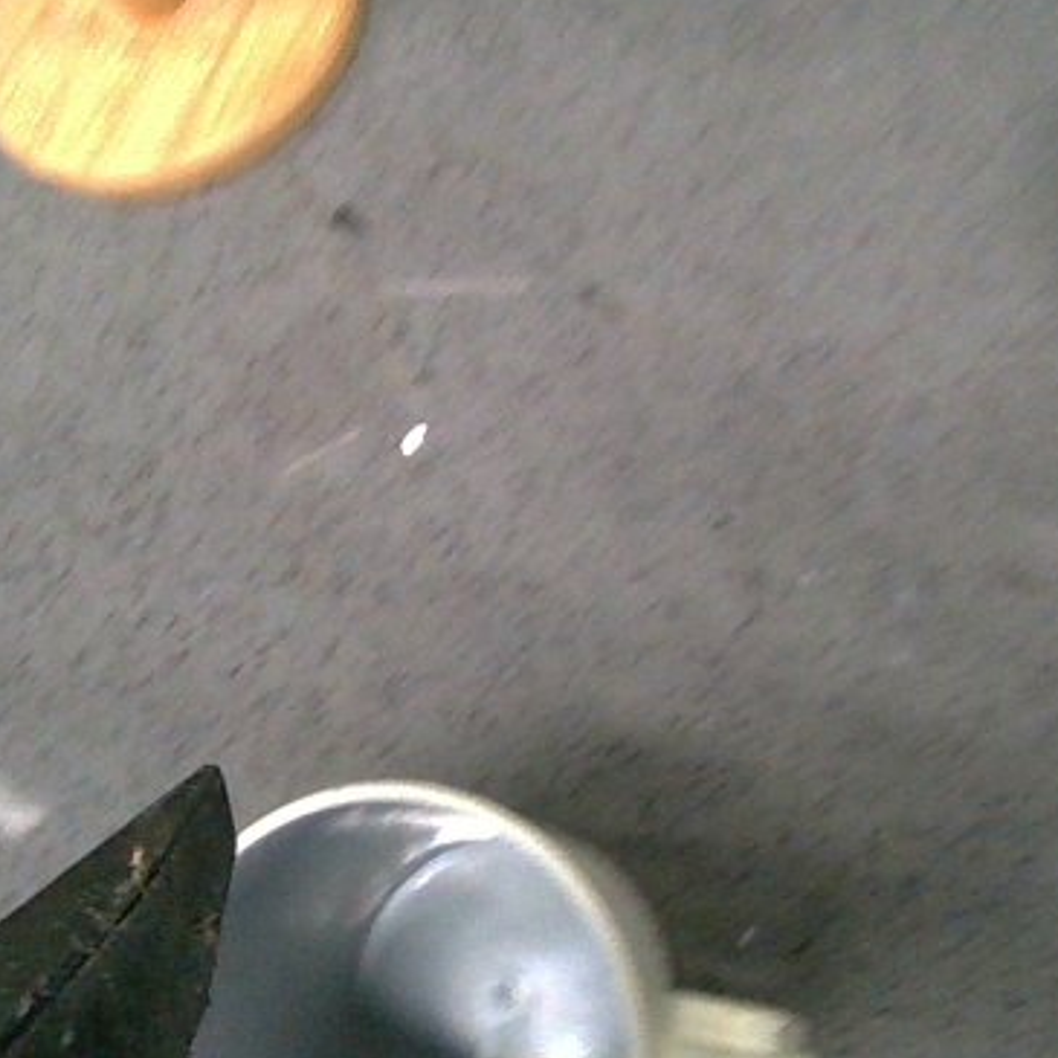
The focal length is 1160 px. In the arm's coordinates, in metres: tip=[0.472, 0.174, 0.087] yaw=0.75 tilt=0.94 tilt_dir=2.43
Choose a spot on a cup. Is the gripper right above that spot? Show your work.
Cup: pixel (447, 1033)
Going straight down, the gripper lands at: (730, 947)
Offset right in the picture ≈ -0.064 m
Offset up in the picture ≈ -0.020 m
Picture right, in the arm's axes = (cos(yaw), sin(yaw)) = (cos(0.75), sin(0.75)) = (0.732, 0.682)
Picture up, in the arm's axes = (-sin(yaw), cos(yaw)) = (-0.682, 0.732)
Move = offset right × picture right + offset up × picture up = -0.064 × (0.732, 0.682) + (-0.020) × (-0.682, 0.732) = (-0.033, -0.058) m
Target = tip + move = (0.472, 0.174) + (-0.033, -0.058) = (0.439, 0.116) m
Distance to move = √((-0.033)² + (-0.058)²) = 0.067 m
Lined up (within 0.02 m)? 0.067 ≥ 0.02, so no
